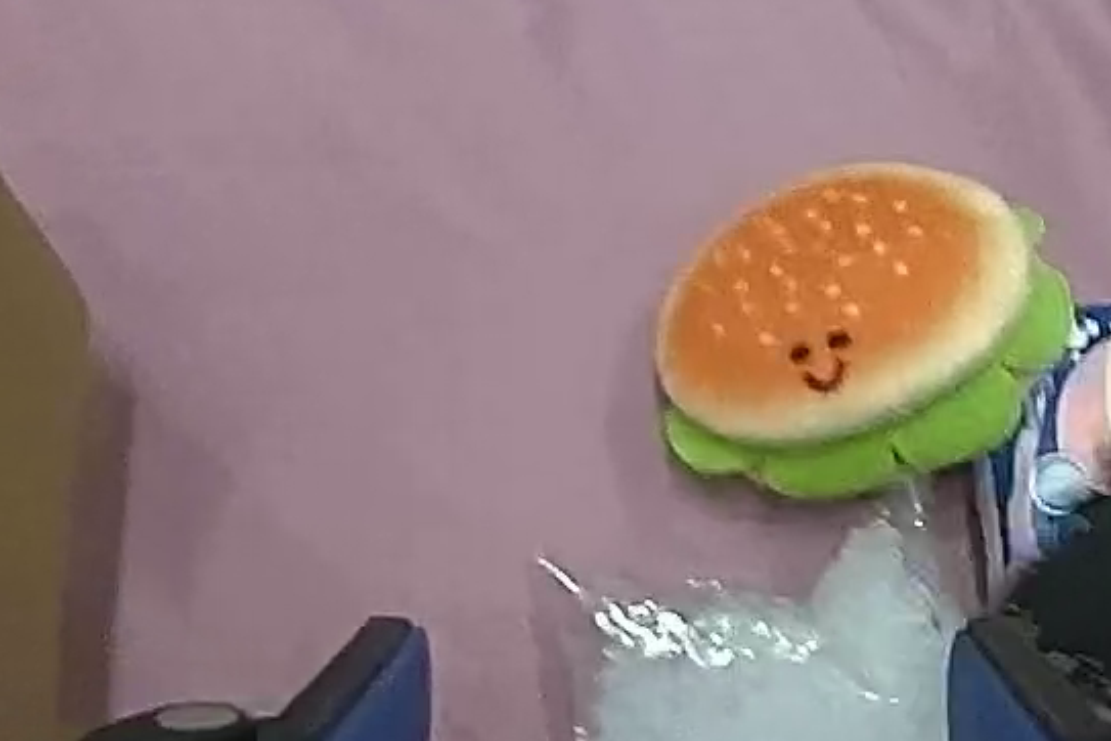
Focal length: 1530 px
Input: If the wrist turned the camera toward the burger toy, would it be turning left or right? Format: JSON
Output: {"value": "right"}
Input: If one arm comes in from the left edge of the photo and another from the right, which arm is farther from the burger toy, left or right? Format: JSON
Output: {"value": "left"}
